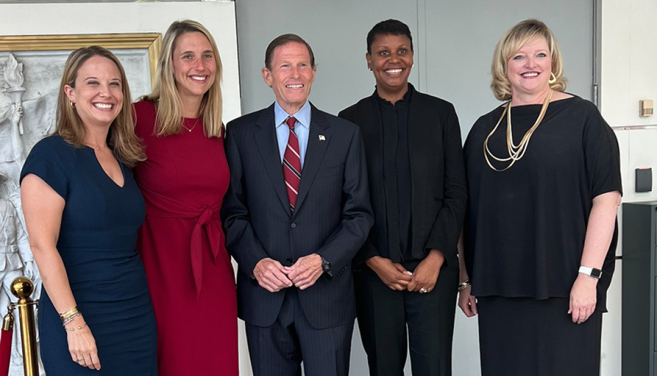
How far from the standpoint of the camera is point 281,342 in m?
2.49

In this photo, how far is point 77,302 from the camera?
80.4 inches

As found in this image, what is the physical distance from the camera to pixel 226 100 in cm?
344

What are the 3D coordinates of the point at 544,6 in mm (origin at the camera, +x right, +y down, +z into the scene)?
(1439, -1212, 4027)

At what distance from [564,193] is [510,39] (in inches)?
26.8

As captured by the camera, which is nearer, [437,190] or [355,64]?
[437,190]

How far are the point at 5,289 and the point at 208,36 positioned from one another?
184cm

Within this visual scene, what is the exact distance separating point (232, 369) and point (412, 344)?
0.82 m

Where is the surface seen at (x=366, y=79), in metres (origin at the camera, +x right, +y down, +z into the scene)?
(0.24, -0.68, 3.79)

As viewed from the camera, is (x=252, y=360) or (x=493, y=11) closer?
(x=252, y=360)

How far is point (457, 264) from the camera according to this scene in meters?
2.79

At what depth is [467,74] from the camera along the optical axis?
12.9 feet

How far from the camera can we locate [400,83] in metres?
2.79

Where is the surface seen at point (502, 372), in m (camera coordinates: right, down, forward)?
(0.75, 0.80, 2.62)

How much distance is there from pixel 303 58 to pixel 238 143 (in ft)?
1.48

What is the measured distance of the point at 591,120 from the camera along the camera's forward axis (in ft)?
7.86

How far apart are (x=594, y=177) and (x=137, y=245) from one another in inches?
72.0

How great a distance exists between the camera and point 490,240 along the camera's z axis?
8.48 feet

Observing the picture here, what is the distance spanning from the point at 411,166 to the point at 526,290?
0.71m

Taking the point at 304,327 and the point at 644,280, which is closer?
the point at 304,327

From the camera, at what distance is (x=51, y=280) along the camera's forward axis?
1.94m
